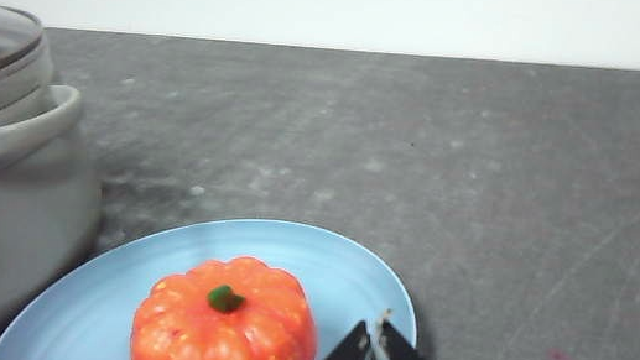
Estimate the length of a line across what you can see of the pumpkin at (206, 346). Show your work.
Actual span ≈ 7.7 cm
Endpoints: (131, 353), (316, 337)
Apparent span = √((316 − 131)² + (353 − 337)²) = 186 px
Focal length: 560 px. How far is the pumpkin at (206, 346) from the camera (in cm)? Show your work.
Distance = focal length × actual span / apparent span = 560 × 7.7 / 186 = 23.2 cm
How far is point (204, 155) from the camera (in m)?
0.497
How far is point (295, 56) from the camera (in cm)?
74.8
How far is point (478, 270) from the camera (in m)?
0.352
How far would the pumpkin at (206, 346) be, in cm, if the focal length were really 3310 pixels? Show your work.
Distance = focal length × actual span / apparent span = 3310 × 7.7 / 186 = 137.0 cm
